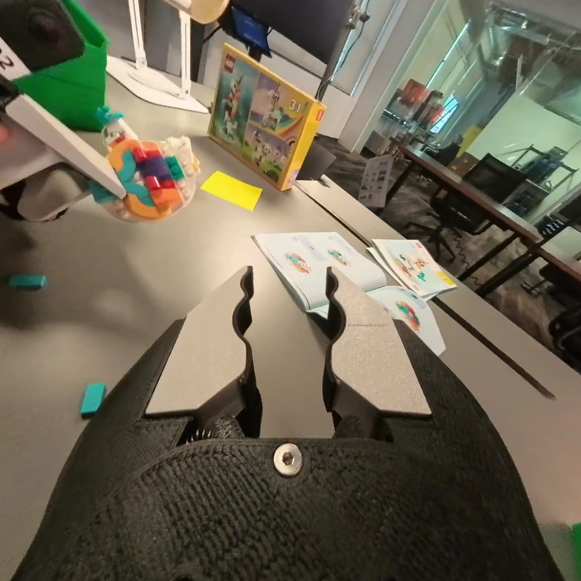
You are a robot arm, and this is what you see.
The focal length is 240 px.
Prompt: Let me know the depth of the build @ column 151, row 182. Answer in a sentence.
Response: The distance between the lens and the build @ column 151, row 182 is 15.3 cm.

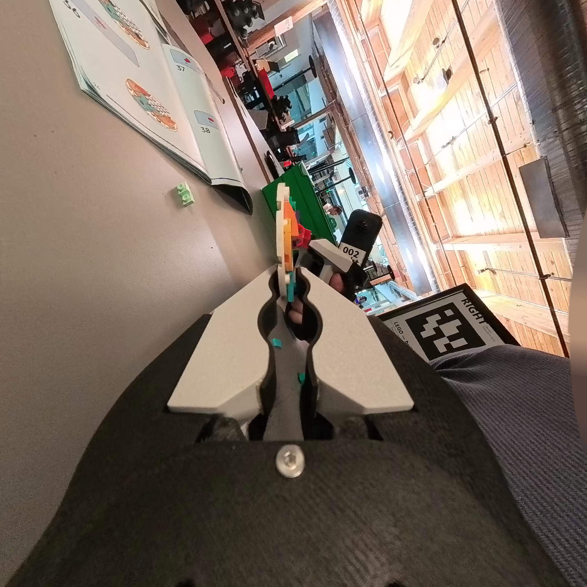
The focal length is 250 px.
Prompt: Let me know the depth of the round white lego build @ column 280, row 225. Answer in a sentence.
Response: The distance between the lens and the round white lego build @ column 280, row 225 is 11.0 cm.

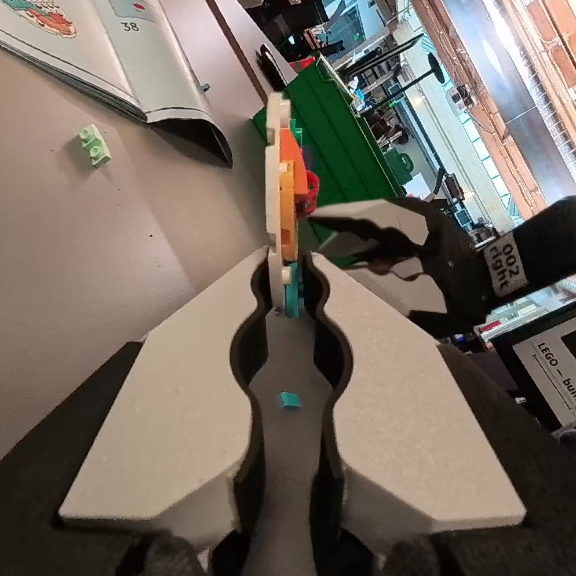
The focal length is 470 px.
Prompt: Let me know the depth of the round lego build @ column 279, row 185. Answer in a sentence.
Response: The distance between the lens and the round lego build @ column 279, row 185 is 10.9 cm.

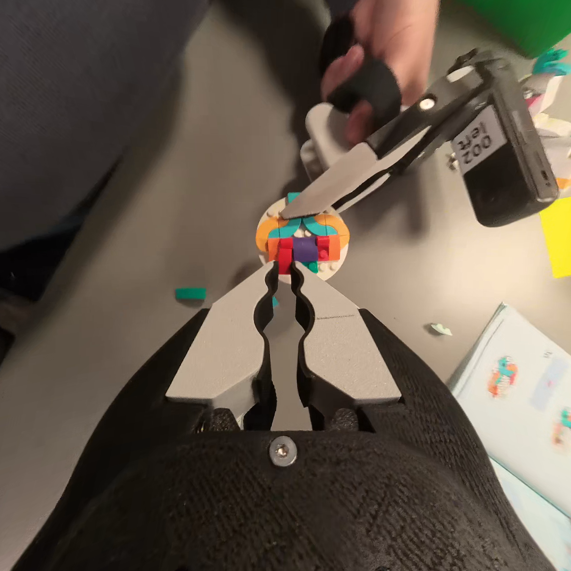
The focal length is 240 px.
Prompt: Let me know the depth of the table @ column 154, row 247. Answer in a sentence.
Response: The distance between the lens and the table @ column 154, row 247 is 19.8 cm.

